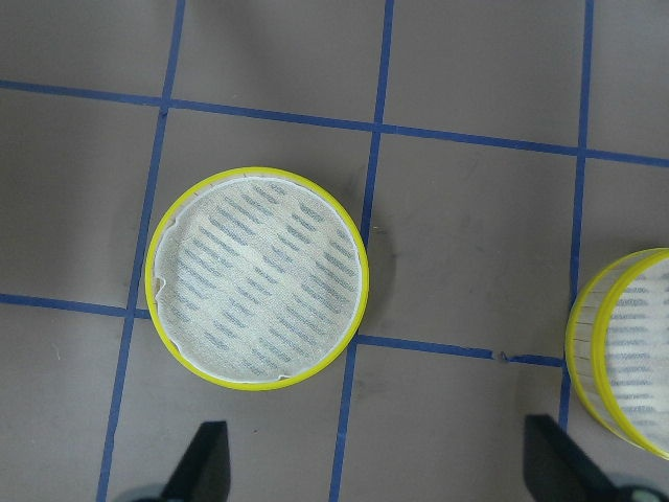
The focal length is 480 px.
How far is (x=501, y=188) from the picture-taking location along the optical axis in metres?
0.545

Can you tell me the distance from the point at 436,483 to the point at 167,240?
38.0 centimetres

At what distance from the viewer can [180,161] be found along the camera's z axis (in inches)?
21.20

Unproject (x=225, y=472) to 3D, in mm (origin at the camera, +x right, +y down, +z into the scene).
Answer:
(-34, 66, 142)

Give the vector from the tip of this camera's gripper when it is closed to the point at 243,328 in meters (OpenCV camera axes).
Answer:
(-0.112, 0.024, 0.339)

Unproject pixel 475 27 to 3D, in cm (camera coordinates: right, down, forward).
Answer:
(15.6, -25.6, 56.0)

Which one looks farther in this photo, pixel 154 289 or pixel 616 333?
pixel 616 333

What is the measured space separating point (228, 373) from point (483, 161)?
1.175 ft

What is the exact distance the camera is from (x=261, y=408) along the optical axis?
1.696 ft

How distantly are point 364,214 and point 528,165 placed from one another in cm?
19.5

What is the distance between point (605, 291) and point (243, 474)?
0.423 m

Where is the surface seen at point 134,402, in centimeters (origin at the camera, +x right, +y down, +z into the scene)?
(-22.1, 16.5, 51.6)

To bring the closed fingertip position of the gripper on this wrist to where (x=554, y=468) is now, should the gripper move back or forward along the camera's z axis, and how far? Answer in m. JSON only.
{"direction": "back", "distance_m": 0.035}

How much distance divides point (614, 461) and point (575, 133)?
36.7 cm

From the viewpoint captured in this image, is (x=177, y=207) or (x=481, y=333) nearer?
(x=177, y=207)

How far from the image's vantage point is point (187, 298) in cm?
49.3

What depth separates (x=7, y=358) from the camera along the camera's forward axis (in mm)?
518

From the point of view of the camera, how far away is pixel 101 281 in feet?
1.726

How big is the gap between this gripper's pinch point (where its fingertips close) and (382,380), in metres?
0.375

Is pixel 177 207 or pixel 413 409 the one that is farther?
pixel 413 409

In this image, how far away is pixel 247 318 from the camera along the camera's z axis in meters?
0.500

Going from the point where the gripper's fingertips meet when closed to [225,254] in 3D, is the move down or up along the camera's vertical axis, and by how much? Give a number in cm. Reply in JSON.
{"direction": "up", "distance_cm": 5.3}

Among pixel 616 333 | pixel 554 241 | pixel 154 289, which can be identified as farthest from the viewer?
pixel 554 241

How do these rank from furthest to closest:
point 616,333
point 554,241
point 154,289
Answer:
1. point 554,241
2. point 616,333
3. point 154,289

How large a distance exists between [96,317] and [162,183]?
162mm

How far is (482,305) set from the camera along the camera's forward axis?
1.752 ft

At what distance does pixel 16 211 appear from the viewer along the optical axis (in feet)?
1.745
